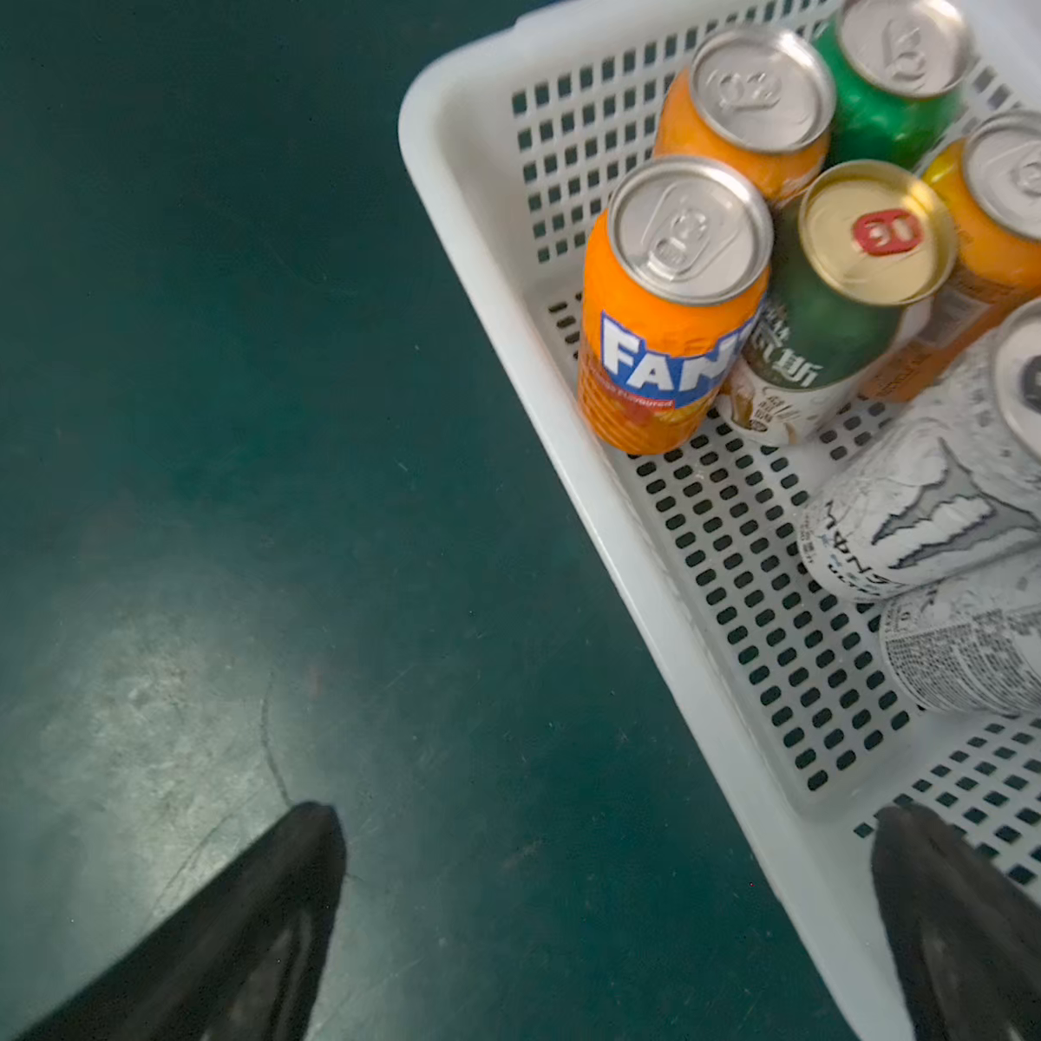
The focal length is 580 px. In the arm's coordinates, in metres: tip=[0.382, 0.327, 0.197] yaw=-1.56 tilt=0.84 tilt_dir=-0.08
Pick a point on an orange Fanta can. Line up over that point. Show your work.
Orange Fanta can: pixel (664, 342)
Going straight down, the gripper lands at: (556, 789)
Error right in the image ≈ 0.027 m
Error up in the image ≈ 0.137 m
Image right, in the arm's axes = (cos(yaw), sin(yaw)) = (cos(-1.56), sin(-1.56)) = (0.011, -1.000)
Image up, in the arm's axes = (-sin(yaw), cos(yaw)) = (1.000, 0.011)
Move = error right · image right + error up · image up = 0.027 · (0.011, -1.000) + 0.137 · (1.000, 0.011) = (0.137, -0.025) m
Goal = tip + move = (0.382, 0.327) + (0.137, -0.025) = (0.519, 0.302) m
Length of the move = √(0.137² + (-0.025)²) = 0.139 m
Lined up before moving (within 0.02 m)? 0.139 ≥ 0.02, so no
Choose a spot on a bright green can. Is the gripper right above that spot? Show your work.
Bright green can: pixel (891, 99)
Going straight down, the gripper lands at: (556, 789)
Error right in the image ≈ 0.121 m
Error up in the image ≈ 0.244 m
Image right, in the arm's axes = (cos(yaw), sin(yaw)) = (cos(-1.56), sin(-1.56)) = (0.011, -1.000)
Image up, in the arm's axes = (-sin(yaw), cos(yaw)) = (1.000, 0.011)
Move = error right · image right + error up · image up = 0.121 · (0.011, -1.000) + 0.244 · (1.000, 0.011) = (0.245, -0.118) m
Goal = tip + move = (0.382, 0.327) + (0.245, -0.118) = (0.627, 0.209) m
Length of the move = √(0.245² + (-0.118)²) = 0.272 m
Lined up (within 0.02 m)? 0.272 ≥ 0.02, so no
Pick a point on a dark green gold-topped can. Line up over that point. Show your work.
Dark green gold-topped can: pixel (875, 232)
Going straight down, the gripper lands at: (556, 789)
Error right in the image ≈ 0.103 m
Error up in the image ≈ 0.177 m
Image right, in the arm's axes = (cos(yaw), sin(yaw)) = (cos(-1.56), sin(-1.56)) = (0.011, -1.000)
Image up, in the arm's axes = (-sin(yaw), cos(yaw)) = (1.000, 0.011)
Move = error right · image right + error up · image up = 0.103 · (0.011, -1.000) + 0.177 · (1.000, 0.011) = (0.178, -0.101) m
Goal = tip + move = (0.382, 0.327) + (0.178, -0.101) = (0.560, 0.226) m
Length of the move = √(0.178² + (-0.101)²) = 0.205 m
Lined up before moving (within 0.02 m)? 0.205 ≥ 0.02, so no
